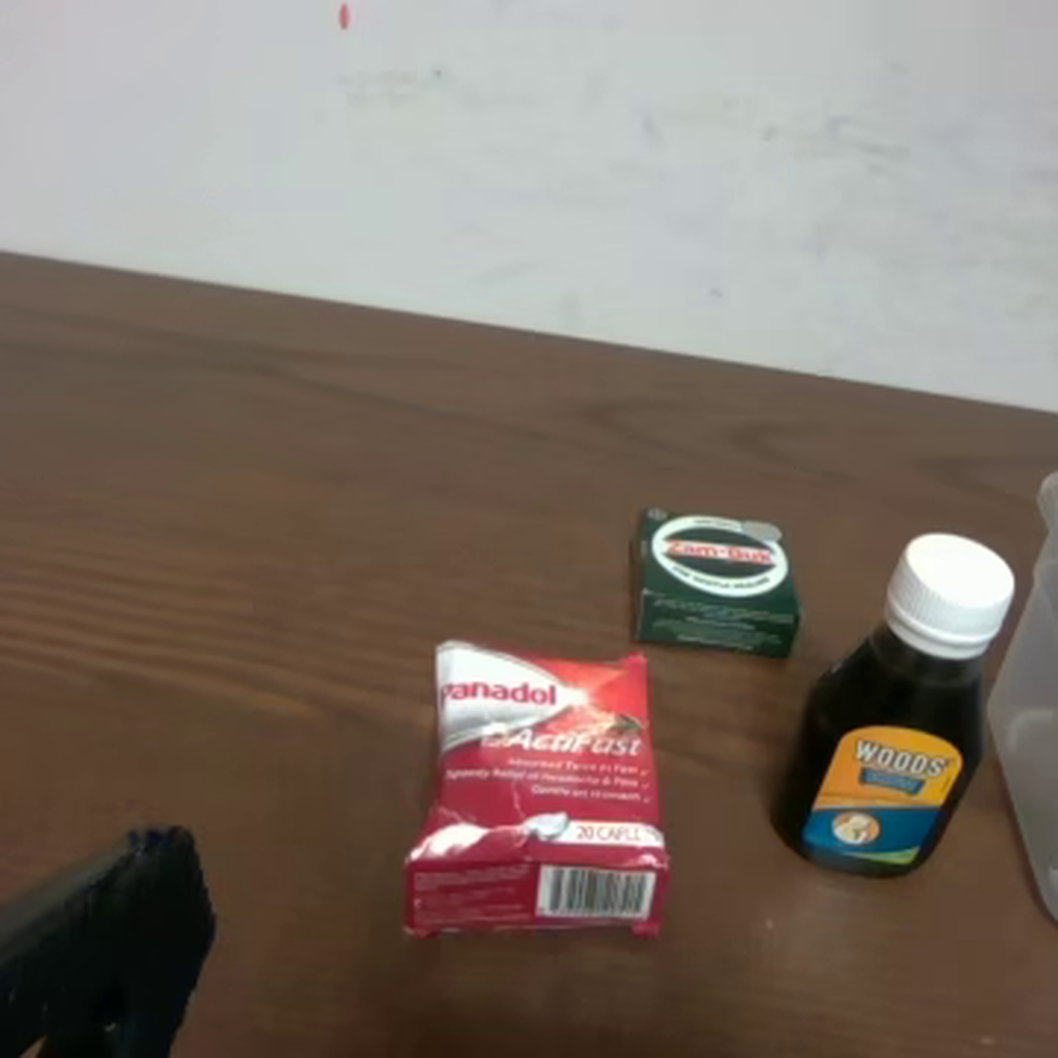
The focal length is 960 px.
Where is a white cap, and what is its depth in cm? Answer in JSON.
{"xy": [953, 586], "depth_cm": 23.9}
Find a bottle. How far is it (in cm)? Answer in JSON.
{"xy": [886, 753], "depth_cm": 26.6}
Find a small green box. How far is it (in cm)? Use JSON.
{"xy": [718, 598], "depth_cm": 36.8}
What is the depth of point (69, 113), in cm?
55.5
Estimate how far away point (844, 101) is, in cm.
51.9
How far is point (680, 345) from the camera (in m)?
0.609
